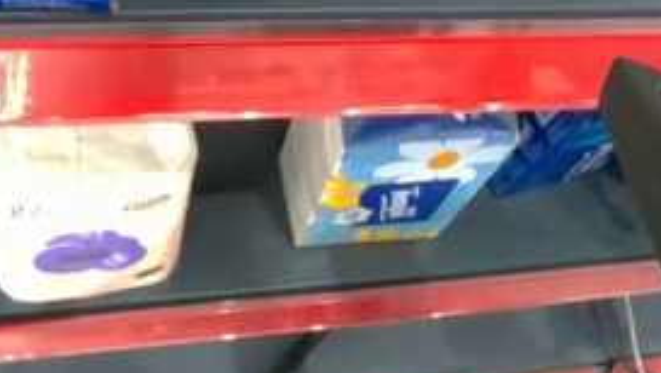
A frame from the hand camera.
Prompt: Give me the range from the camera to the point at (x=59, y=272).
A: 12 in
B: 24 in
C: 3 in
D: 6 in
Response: B

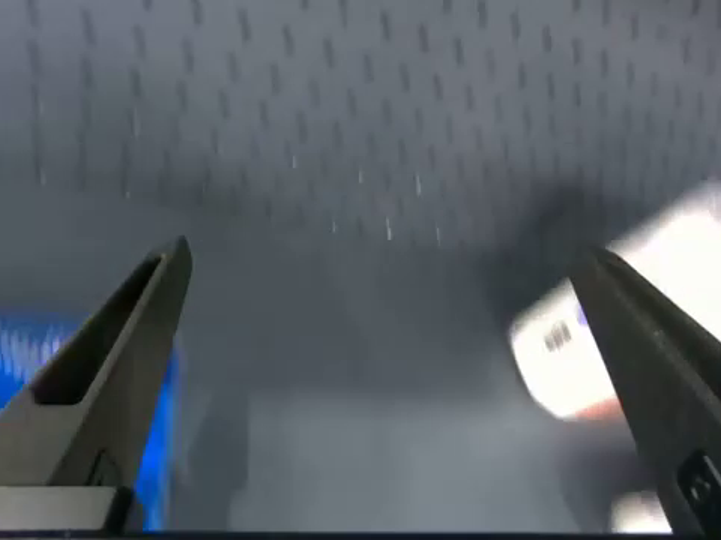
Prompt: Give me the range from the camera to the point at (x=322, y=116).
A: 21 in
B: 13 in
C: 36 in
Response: B

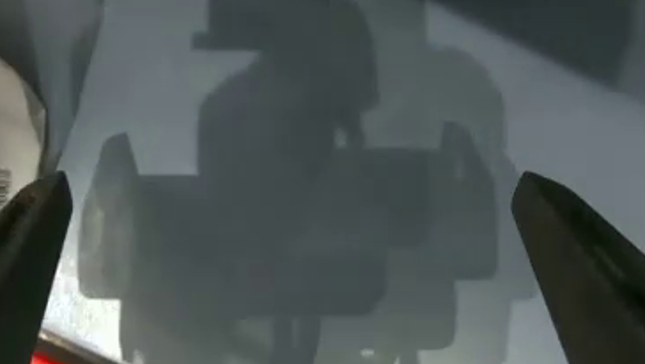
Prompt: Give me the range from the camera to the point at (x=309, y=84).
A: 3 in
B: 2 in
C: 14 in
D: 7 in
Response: D

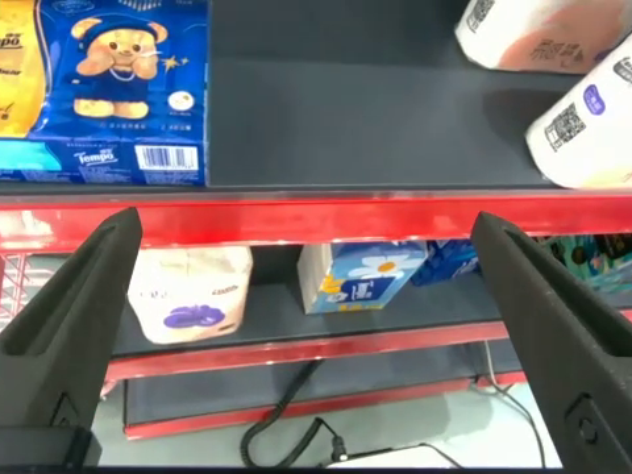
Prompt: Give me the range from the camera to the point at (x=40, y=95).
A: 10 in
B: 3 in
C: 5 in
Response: A

